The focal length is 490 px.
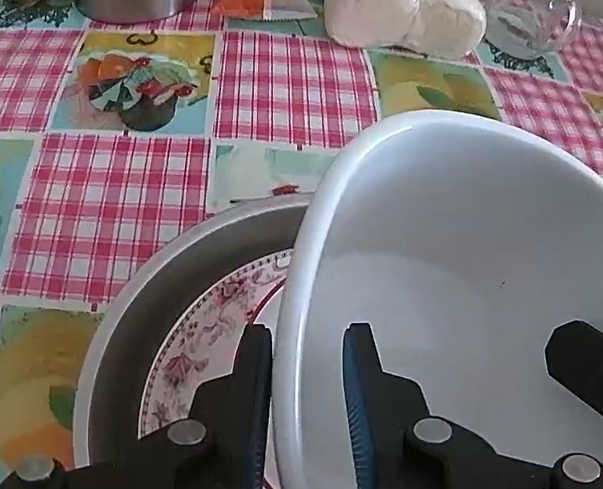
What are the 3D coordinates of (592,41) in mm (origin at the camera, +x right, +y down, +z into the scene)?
(372, -253, 508)

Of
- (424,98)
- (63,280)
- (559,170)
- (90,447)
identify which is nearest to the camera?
(559,170)

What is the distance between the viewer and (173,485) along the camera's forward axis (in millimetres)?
68

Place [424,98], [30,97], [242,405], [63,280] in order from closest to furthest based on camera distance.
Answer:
[242,405] < [63,280] < [30,97] < [424,98]

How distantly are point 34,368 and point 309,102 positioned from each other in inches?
10.53

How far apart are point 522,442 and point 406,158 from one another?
104 millimetres

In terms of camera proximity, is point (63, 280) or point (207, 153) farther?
point (207, 153)

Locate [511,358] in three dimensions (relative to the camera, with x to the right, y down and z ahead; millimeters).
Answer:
(72, 40, 155)

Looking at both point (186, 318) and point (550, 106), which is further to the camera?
point (550, 106)

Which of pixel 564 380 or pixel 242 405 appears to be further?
pixel 564 380

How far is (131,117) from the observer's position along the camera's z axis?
0.331m

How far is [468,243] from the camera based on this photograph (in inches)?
5.81

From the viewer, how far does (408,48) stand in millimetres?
420

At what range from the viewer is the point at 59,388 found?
23.6cm

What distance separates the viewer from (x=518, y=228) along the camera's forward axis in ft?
0.455

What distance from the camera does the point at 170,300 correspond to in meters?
0.212

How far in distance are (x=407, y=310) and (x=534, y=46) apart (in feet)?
1.339

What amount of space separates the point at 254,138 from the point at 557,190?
0.802 feet

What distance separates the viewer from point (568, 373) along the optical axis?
0.124 meters

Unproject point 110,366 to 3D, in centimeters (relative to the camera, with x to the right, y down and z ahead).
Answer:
(-7.9, 5.2, 19.1)

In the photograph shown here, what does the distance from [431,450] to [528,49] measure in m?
0.493

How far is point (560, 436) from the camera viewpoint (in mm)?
135

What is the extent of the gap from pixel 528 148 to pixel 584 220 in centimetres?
3.1
